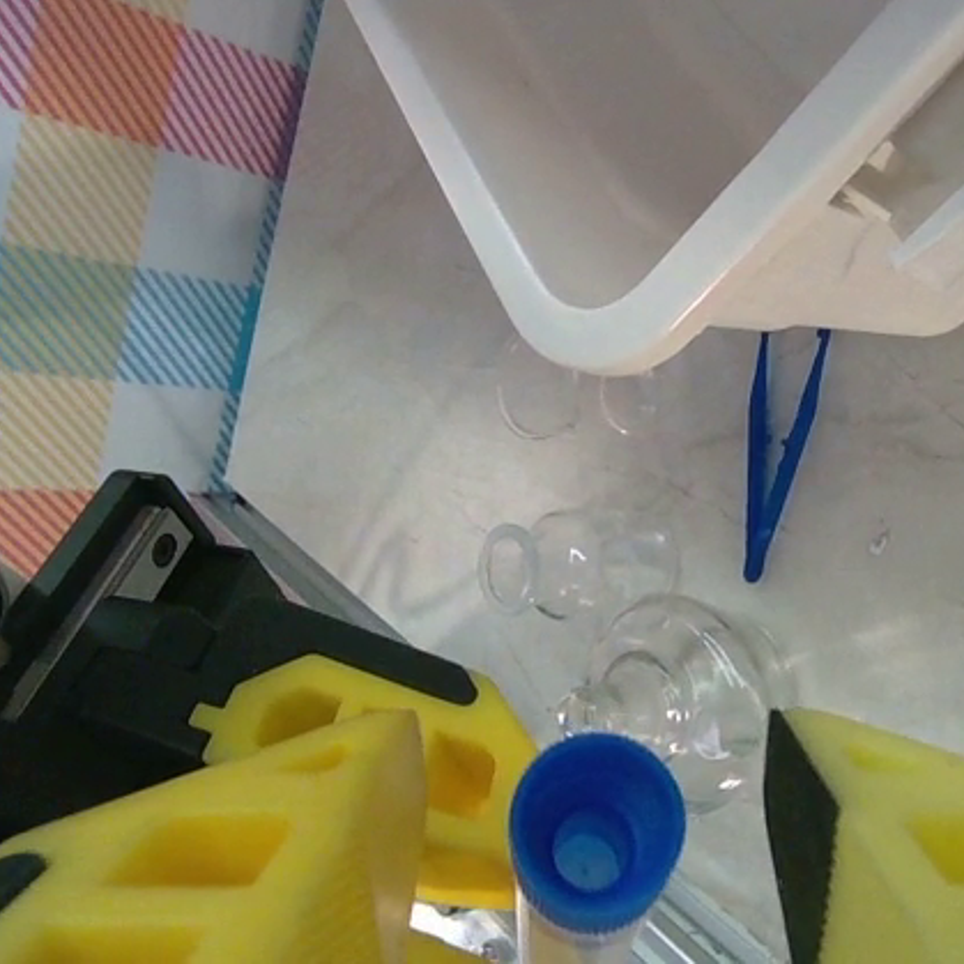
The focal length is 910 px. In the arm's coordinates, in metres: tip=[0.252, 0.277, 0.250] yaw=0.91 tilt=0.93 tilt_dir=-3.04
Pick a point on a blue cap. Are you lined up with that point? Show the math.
Blue cap: pixel (597, 838)
Spot straight below the gripper: (594, 756)
Error right in the image ~ 0.002 m
Error up in the image ~ -0.007 m
Image right, in the arm's axes = (cos(yaw), sin(yaw)) = (cos(0.91), sin(0.91)) = (0.614, 0.790)
Image up, in the arm's axes = (-sin(yaw), cos(yaw)) = (-0.790, 0.614)
Move = error right * image right + error up * image up = 0.002 * (0.614, 0.790) + (-0.007) * (-0.790, 0.614) = (0.007, -0.003) m
New position = tip + move = (0.252, 0.277) + (0.007, -0.003) = (0.259, 0.274) m
Length of the move = sqrt(0.007**2 + (-0.003)**2) = 0.008 m
Lined up (within 0.02 m)? 0.008 < 0.02, so yes
